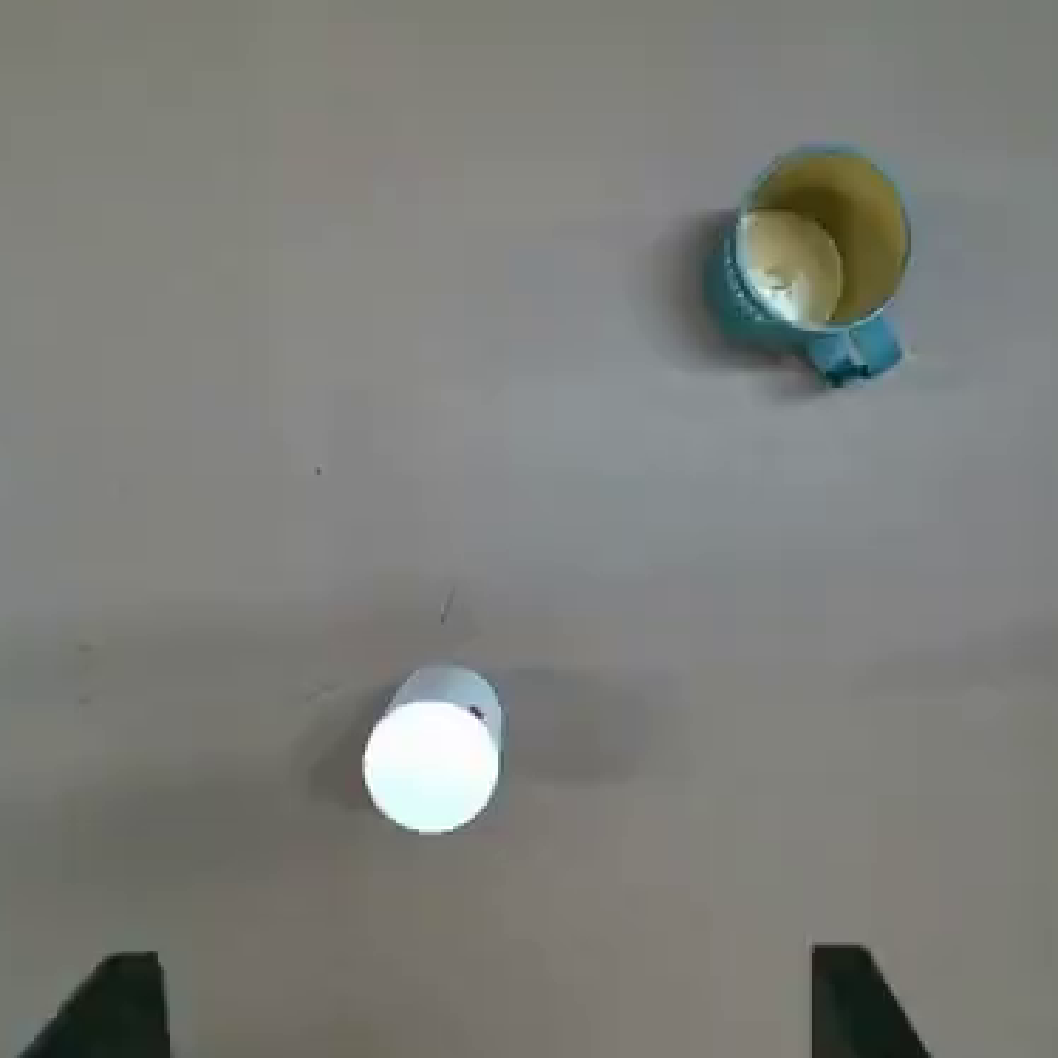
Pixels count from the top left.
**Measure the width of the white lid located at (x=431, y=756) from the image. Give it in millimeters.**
approximately 56 millimeters

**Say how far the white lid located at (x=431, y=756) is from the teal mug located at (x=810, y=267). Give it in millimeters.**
approximately 313 millimeters

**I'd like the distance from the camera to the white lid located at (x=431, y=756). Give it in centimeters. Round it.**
approximately 47 centimeters

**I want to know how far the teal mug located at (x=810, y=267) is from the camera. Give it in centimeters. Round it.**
approximately 56 centimeters

